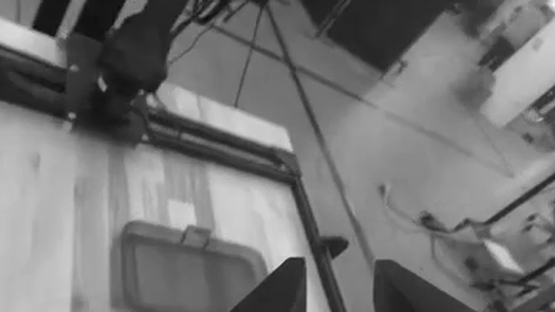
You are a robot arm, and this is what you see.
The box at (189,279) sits 62cm from the camera.
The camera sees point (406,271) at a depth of 9cm.
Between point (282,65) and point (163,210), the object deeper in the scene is point (282,65).
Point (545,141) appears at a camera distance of 546cm.
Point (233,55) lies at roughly 330cm from the camera.
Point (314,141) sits 317cm from the camera.
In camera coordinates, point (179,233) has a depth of 66cm.
